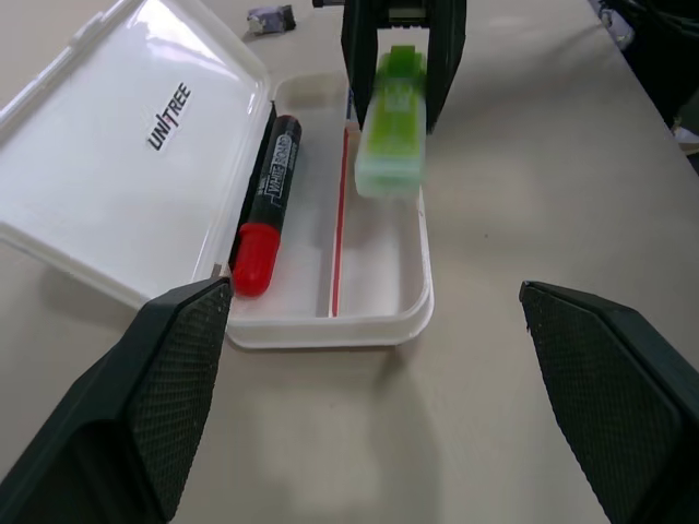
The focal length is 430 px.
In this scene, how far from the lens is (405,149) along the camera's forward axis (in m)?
0.176

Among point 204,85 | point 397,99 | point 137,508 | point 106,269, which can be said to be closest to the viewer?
point 137,508

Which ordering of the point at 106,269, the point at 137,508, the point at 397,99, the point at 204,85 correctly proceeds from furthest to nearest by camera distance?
the point at 204,85 → the point at 397,99 → the point at 106,269 → the point at 137,508

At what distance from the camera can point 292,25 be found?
1.240 feet

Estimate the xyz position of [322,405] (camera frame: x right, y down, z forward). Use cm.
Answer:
(-0.9, 5.3, 15.8)

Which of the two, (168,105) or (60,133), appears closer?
(60,133)

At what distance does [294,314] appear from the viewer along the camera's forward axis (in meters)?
0.180

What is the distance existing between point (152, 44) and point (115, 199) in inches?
3.86

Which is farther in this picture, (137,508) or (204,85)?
(204,85)

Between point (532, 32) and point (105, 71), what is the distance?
286 millimetres

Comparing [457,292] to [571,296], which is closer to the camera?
[571,296]

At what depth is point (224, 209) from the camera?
0.207 meters

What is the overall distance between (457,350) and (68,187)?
15.5 cm

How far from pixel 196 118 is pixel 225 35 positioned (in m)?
0.078

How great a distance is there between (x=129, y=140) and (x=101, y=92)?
0.023 m

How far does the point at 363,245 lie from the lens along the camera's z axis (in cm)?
19.8

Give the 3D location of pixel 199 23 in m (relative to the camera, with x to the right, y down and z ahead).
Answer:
(-0.087, -0.141, 0.252)

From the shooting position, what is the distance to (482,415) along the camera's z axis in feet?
0.480

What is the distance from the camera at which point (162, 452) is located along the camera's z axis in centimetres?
6.5

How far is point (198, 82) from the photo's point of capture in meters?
0.232

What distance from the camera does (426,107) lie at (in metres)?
0.196

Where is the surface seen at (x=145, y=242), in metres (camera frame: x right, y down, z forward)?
(-0.079, -0.007, 0.169)
